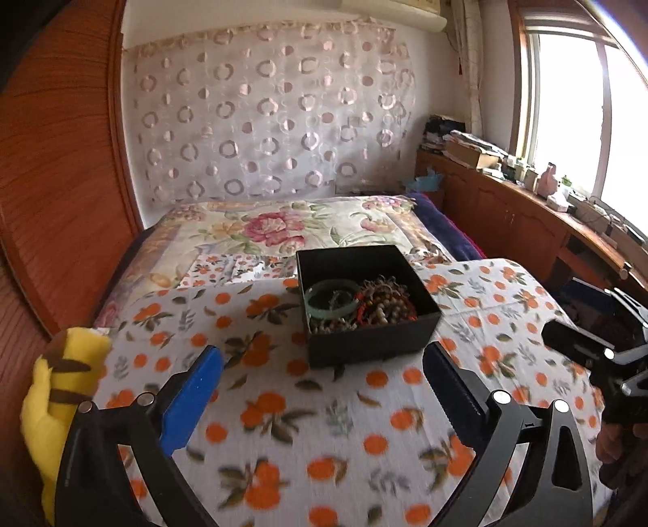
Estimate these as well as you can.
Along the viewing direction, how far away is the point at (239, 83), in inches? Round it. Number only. 53
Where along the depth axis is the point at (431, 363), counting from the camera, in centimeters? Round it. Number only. 10
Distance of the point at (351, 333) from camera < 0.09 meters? No
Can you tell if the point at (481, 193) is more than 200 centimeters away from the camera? No
